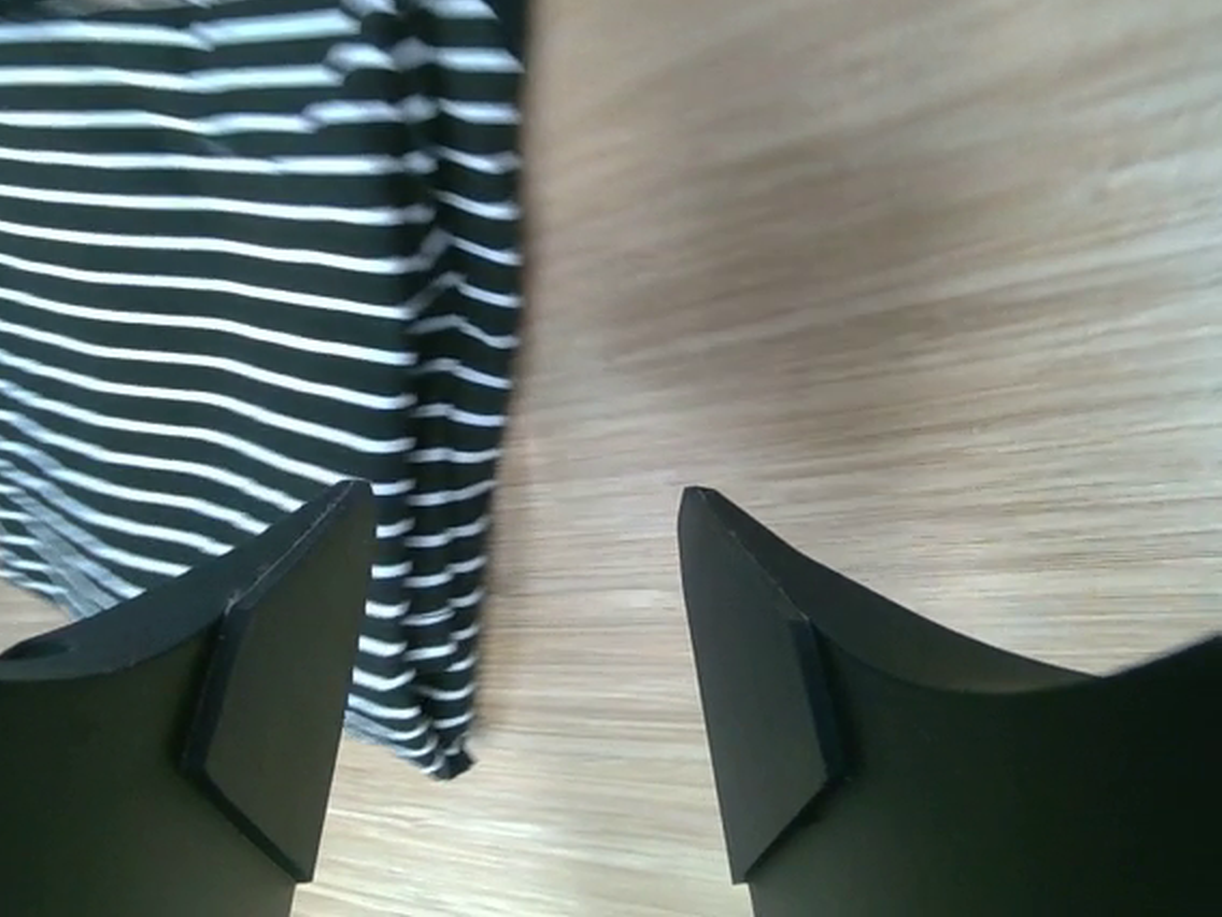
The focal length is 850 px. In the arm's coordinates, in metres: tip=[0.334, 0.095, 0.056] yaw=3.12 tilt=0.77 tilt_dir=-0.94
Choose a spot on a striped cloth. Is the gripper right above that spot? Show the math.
Striped cloth: at (216, 212)
Where the gripper would land: (621, 435)
Offset right in the image ≈ -0.097 m
Offset up in the image ≈ 0.045 m
Image right, in the arm's axes = (cos(yaw), sin(yaw)) = (cos(3.12), sin(3.12)) = (-1.000, 0.022)
Image up, in the arm's axes = (-sin(yaw), cos(yaw)) = (-0.022, -1.000)
Move = offset right × image right + offset up × image up = -0.097 × (-1.000, 0.022) + 0.045 × (-0.022, -1.000) = (0.096, -0.047) m
Target = tip + move = (0.334, 0.095) + (0.096, -0.047) = (0.430, 0.048) m
Length of the move = √(0.096² + (-0.047)²) = 0.107 m
Lined up (within 0.02 m)? 0.107 ≥ 0.02, so no
